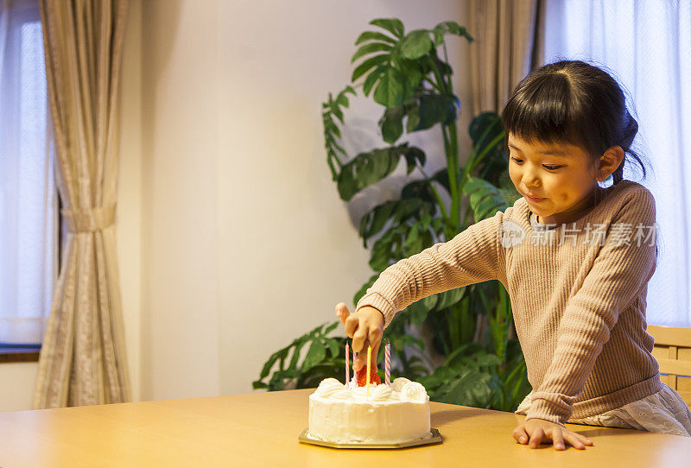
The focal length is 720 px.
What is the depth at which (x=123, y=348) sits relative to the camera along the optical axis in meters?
3.15

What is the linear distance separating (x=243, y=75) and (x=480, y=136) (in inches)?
39.9

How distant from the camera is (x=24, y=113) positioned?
310 cm

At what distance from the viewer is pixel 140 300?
328 cm

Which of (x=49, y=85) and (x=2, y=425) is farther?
(x=49, y=85)

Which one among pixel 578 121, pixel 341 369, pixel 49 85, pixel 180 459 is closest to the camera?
pixel 180 459

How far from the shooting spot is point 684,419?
1.18 metres

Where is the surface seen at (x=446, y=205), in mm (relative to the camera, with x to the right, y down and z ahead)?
(452, -130, 3242)

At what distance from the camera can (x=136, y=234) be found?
3.28 m

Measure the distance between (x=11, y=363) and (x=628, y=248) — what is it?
2693 millimetres

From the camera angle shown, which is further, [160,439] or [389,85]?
[389,85]

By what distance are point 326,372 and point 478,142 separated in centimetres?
112

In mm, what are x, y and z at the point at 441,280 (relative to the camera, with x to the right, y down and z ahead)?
(171, 82, 1283)

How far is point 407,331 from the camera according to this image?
3.11 meters

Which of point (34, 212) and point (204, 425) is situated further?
point (34, 212)

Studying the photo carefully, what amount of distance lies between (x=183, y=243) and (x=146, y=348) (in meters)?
0.60

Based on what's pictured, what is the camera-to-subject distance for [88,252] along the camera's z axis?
304cm

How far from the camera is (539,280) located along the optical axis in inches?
47.1

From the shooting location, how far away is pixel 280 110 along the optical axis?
2.81 m

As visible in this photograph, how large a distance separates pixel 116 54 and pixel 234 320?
1313 millimetres

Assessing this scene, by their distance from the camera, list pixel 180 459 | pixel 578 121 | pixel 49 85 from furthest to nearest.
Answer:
pixel 49 85, pixel 578 121, pixel 180 459

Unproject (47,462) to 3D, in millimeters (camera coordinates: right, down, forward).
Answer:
(-371, 284, 896)

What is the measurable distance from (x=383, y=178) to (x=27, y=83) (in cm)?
160
